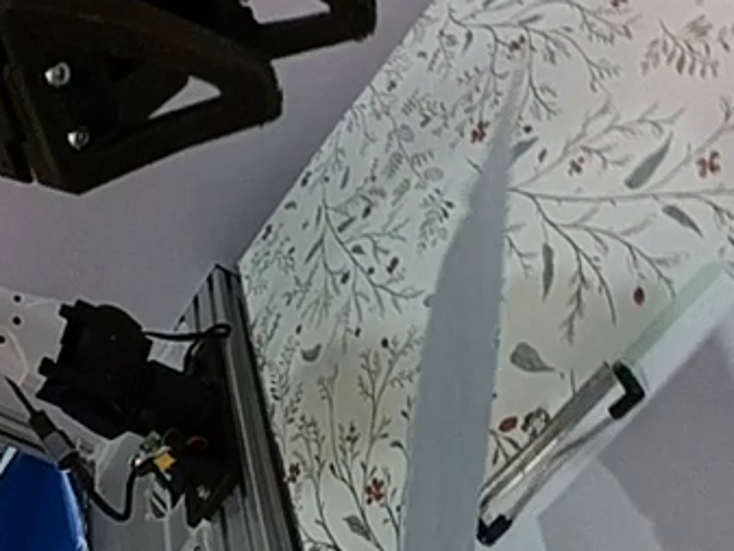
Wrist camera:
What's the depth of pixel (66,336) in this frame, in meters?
0.527 m
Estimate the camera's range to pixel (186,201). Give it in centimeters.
74.8 cm
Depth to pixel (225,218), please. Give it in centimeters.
76.8 cm
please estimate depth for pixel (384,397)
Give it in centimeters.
42.6 cm
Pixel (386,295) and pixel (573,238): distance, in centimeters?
15.3 cm
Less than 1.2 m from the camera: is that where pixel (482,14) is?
yes
